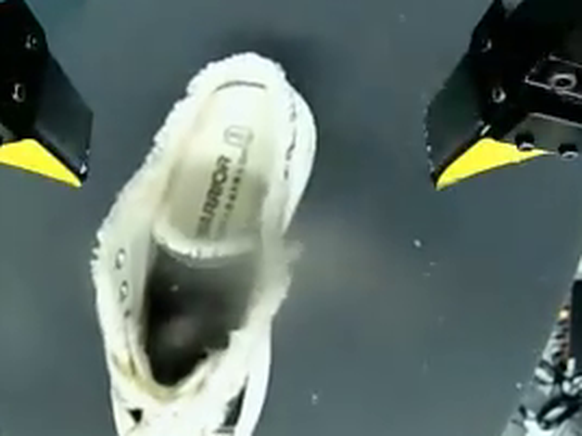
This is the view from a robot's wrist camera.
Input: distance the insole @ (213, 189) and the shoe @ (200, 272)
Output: 66 mm
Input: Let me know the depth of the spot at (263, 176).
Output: 262 mm
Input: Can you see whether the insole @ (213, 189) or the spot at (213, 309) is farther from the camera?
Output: the insole @ (213, 189)
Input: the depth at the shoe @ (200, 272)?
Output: 215 mm
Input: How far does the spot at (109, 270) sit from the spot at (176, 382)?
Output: 67 mm
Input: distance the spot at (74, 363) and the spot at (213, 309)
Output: 161 mm
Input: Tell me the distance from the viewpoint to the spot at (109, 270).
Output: 196 mm
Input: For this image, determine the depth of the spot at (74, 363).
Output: 301 mm
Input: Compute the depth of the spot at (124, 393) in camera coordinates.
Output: 208 mm
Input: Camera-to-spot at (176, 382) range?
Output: 213 mm
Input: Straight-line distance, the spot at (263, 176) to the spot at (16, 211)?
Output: 196 mm
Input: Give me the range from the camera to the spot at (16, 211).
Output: 306 mm
